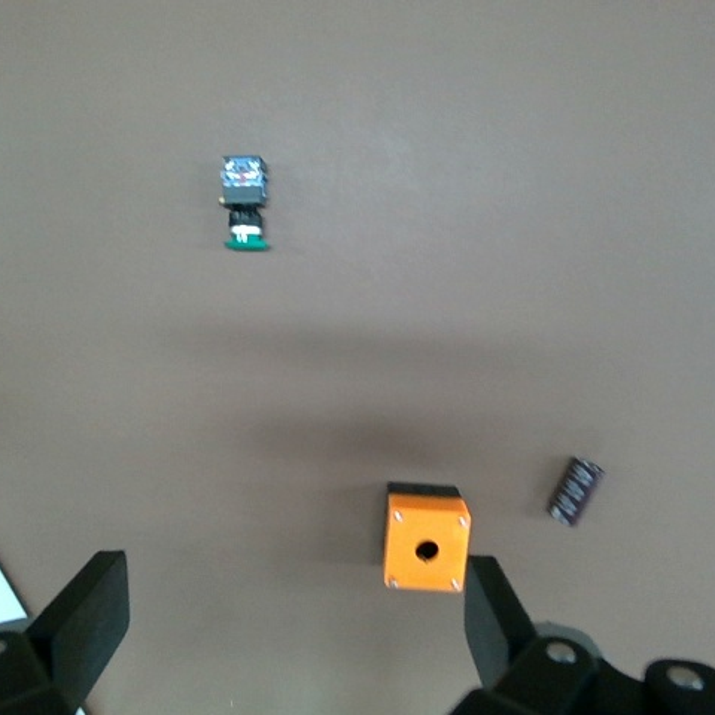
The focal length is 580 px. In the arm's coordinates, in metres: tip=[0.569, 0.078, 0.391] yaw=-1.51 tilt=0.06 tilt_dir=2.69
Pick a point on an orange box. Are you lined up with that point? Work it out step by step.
Orange box: at (428, 517)
Going straight down, the gripper lands at: (337, 352)
Error right in the image ~ 0.082 m
Error up in the image ~ -0.144 m
Image right, in the arm's axes = (cos(yaw), sin(yaw)) = (cos(-1.51), sin(-1.51)) = (0.061, -0.998)
Image up, in the arm's axes = (-sin(yaw), cos(yaw)) = (0.998, 0.061)
Move = error right * image right + error up * image up = 0.082 * (0.061, -0.998) + (-0.144) * (0.998, 0.061) = (-0.139, -0.091) m
Goal = tip + move = (0.569, 0.078) + (-0.139, -0.091) = (0.430, -0.013) m
Distance to move = sqrt((-0.139)**2 + (-0.091)**2) = 0.166 m
Lined up (within 0.02 m)? 0.166 >= 0.02, so no
